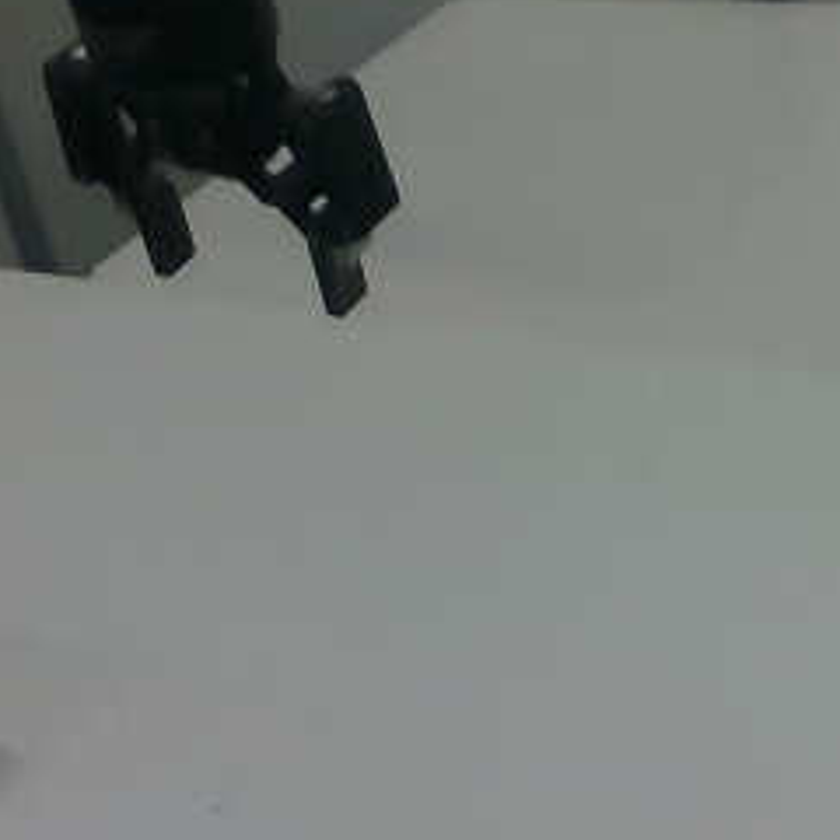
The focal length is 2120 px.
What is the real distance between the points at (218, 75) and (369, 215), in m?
0.079
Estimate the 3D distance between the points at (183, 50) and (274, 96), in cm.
4.4
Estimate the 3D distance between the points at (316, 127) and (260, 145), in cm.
3.6
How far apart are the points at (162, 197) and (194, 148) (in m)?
0.059
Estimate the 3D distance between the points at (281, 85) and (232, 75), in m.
0.026
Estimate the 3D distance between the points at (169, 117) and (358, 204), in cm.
8.6
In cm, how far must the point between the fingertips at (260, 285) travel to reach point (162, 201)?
5.5
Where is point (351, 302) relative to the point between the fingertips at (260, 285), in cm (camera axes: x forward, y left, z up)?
-3.4, -4.2, -1.0
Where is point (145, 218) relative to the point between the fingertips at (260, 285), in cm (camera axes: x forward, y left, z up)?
-0.7, 4.7, 2.7
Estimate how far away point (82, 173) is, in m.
0.890
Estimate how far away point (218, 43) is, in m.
0.791
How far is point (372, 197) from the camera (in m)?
0.834
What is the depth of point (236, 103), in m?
0.816
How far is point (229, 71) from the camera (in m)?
0.799
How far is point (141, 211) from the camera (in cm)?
89.0
